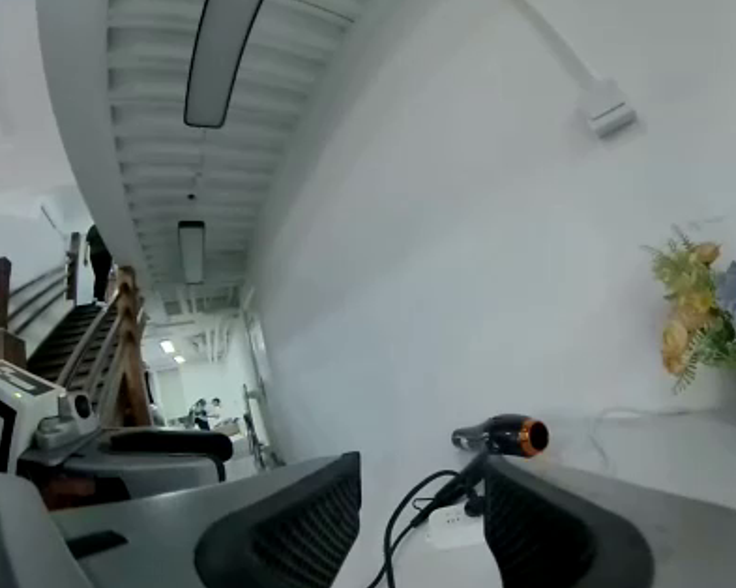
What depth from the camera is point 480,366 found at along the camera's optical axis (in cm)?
72.1

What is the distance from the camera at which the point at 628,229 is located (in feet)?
1.297

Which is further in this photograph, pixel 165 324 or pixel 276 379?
pixel 165 324

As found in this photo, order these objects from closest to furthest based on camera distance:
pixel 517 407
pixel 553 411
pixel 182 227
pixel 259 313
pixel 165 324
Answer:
1. pixel 553 411
2. pixel 517 407
3. pixel 182 227
4. pixel 259 313
5. pixel 165 324

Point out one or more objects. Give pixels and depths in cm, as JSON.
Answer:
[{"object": "dryer", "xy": [506, 437], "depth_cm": 41.1}]

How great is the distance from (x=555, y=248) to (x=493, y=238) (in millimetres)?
167

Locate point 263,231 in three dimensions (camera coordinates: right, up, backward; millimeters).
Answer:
(-1065, 635, -2820)

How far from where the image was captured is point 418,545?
0.304 meters

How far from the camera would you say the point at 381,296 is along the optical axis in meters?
1.117

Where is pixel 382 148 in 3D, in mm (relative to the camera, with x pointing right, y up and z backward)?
(47, 567, -1047)

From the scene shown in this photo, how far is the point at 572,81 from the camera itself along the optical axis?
0.445 meters

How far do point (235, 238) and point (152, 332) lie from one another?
10.316 ft

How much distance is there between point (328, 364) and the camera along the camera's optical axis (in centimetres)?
162.7

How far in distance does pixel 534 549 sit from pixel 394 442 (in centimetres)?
120.1

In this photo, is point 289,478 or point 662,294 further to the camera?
point 662,294

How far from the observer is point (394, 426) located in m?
1.099

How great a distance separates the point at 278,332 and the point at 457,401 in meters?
2.082

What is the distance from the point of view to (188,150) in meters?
1.918
